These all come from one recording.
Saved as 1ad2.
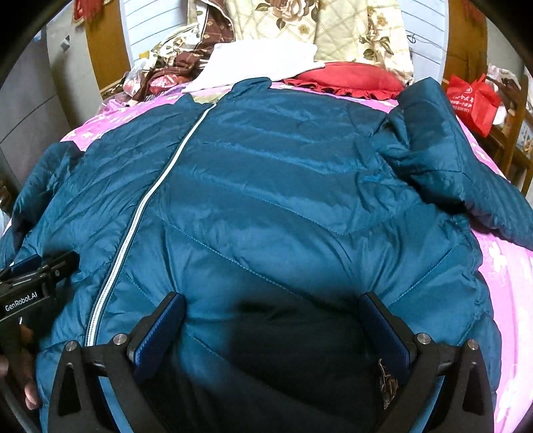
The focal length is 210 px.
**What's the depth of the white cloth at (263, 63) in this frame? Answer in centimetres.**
43.9

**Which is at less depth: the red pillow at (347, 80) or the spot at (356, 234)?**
spot at (356, 234)

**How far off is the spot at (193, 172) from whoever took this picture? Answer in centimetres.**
17.1

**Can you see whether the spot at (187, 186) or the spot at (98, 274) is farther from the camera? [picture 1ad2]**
spot at (187, 186)

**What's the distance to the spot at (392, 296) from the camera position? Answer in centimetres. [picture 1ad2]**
9.3

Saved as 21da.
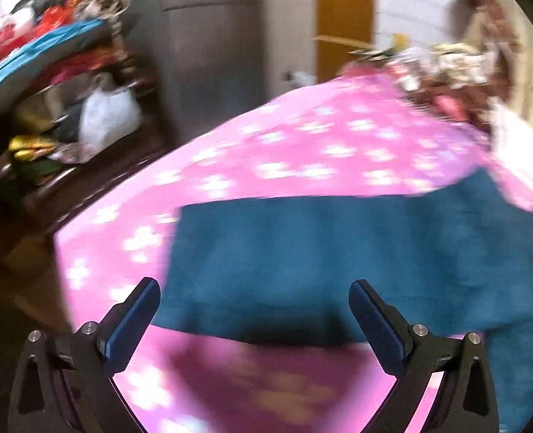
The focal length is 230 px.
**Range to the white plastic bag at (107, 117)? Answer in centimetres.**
61.5

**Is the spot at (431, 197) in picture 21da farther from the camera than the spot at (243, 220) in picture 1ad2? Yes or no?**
yes

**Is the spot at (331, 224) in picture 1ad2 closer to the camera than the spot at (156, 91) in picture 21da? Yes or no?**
yes

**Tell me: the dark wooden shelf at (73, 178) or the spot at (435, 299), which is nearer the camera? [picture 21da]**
spot at (435, 299)

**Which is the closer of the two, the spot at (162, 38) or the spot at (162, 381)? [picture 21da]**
spot at (162, 381)

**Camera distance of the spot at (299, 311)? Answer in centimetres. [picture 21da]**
15.2

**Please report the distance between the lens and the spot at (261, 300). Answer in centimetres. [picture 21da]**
15.8

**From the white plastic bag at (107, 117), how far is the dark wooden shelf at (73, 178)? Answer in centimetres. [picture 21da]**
25.5

